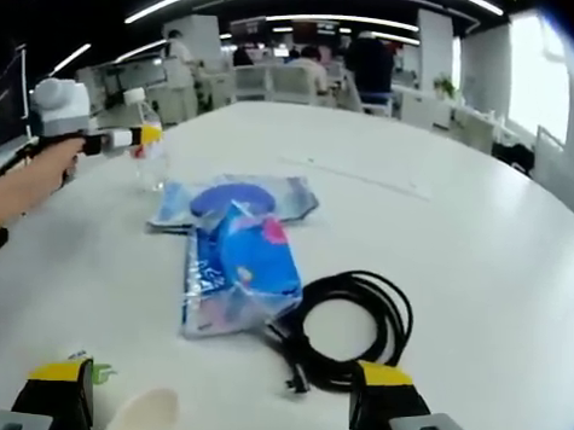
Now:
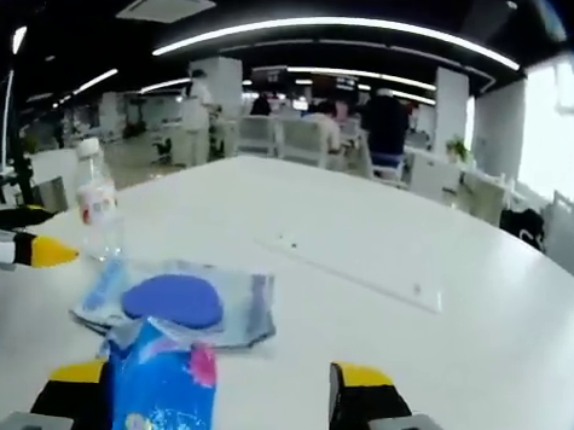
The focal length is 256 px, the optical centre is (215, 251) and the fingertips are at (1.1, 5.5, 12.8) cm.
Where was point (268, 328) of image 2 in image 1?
[313, 203]
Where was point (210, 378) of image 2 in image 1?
[283, 240]
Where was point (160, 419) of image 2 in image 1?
[259, 268]
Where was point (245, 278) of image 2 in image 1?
[283, 180]
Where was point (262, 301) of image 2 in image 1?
[303, 189]
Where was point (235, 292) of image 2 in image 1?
[279, 189]
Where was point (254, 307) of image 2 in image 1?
[297, 195]
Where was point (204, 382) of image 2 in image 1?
[280, 242]
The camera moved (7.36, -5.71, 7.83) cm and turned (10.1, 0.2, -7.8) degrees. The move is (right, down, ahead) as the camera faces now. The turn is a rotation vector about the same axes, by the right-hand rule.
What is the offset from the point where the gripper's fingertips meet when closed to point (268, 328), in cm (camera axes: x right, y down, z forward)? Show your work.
In image 1: (313, 203)
Lens distortion: too large to triangulate
Depth ≈ 20.7 cm
Right of the camera ≈ 4.5 cm
Down from the camera ≈ 6.6 cm
Offset = (right, down, depth) - fingertips = (4.5, 6.6, 20.7) - (1.1, 5.5, 12.8) = (3.4, 1.1, 7.9) cm
Between the fingers? no
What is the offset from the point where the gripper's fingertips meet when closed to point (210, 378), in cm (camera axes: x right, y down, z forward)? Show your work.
In image 1: (283, 240)
Lens distortion: too large to triangulate
Depth ≈ 18.4 cm
Right of the camera ≈ -0.4 cm
Down from the camera ≈ 10.1 cm
Offset = (right, down, depth) - fingertips = (-0.4, 10.1, 18.4) - (1.1, 5.5, 12.8) = (-1.5, 4.6, 5.6) cm
Between the fingers? no
